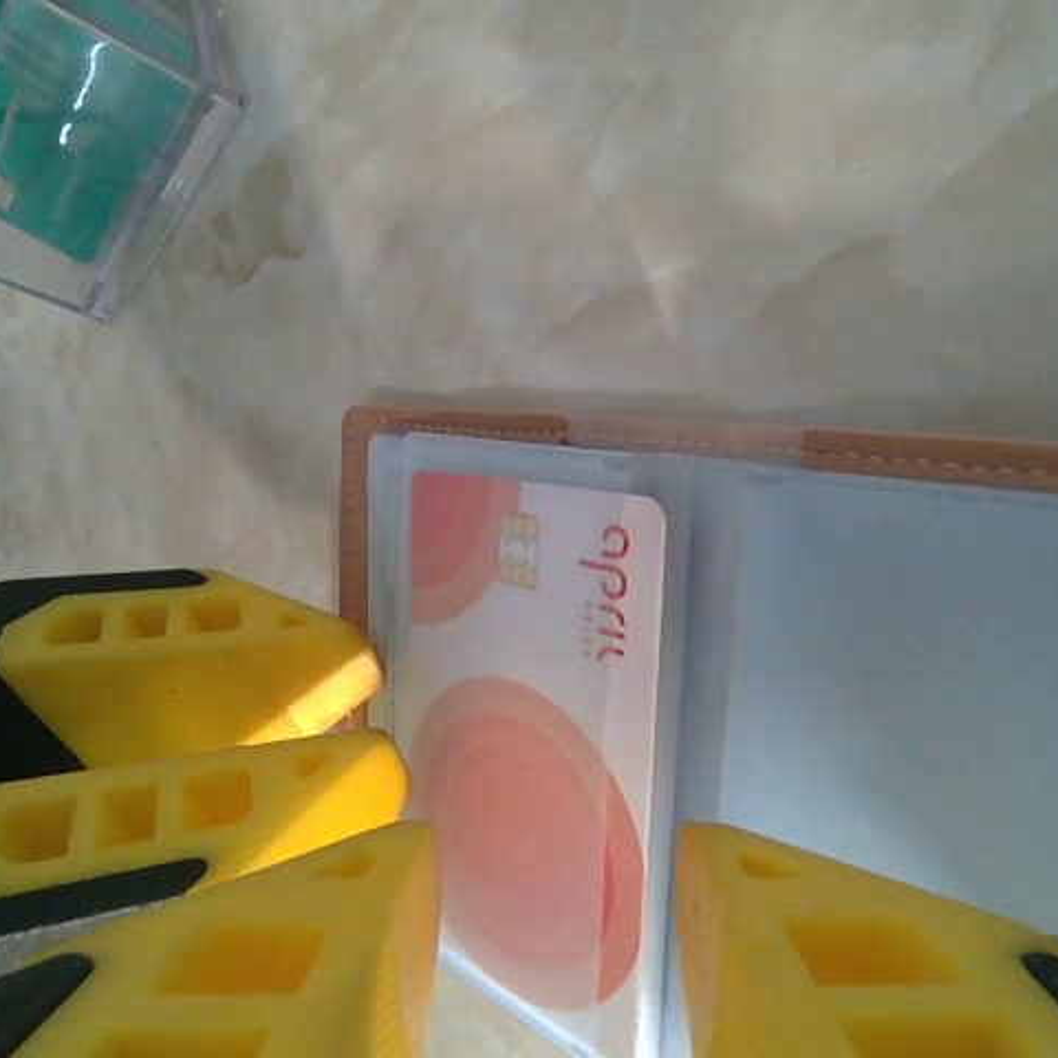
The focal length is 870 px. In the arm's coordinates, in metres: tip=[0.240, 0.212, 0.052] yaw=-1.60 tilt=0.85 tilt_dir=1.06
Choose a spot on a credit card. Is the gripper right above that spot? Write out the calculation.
Credit card: at (525, 660)
Spot straight below the gripper: (736, 781)
Error right in the image ≈ -0.033 m
Error up in the image ≈ 0.013 m
Image right, in the arm's axes = (cos(yaw), sin(yaw)) = (cos(-1.60), sin(-1.60)) = (-0.029, -1.000)
Image up, in the arm's axes = (-sin(yaw), cos(yaw)) = (1.000, -0.029)
Move = error right × image right + error up × image up = -0.033 × (-0.029, -1.000) + 0.013 × (1.000, -0.029) = (0.014, 0.033) m
Goal = tip + move = (0.240, 0.212) + (0.014, 0.033) = (0.254, 0.245) m
Distance to move = √(0.014² + 0.033²) = 0.036 m
Lined up (within 0.02 m)? 0.036 ≥ 0.02, so no
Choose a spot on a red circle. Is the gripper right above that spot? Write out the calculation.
Red circle: at (521, 799)
Spot straight below the gripper: (736, 781)
Error right in the image ≈ -0.035 m
Error up in the image ≈ -0.010 m
Image right, in the arm's axes = (cos(yaw), sin(yaw)) = (cos(-1.60), sin(-1.60)) = (-0.029, -1.000)
Image up, in the arm's axes = (-sin(yaw), cos(yaw)) = (1.000, -0.029)
Move = error right × image right + error up × image up = -0.035 × (-0.029, -1.000) + (-0.010) × (1.000, -0.029) = (-0.009, 0.035) m
Goal = tip + move = (0.240, 0.212) + (-0.009, 0.035) = (0.231, 0.247) m
Distance to move = √((-0.009)² + 0.035²) = 0.036 m
Lined up (within 0.02 m)? 0.036 ≥ 0.02, so no
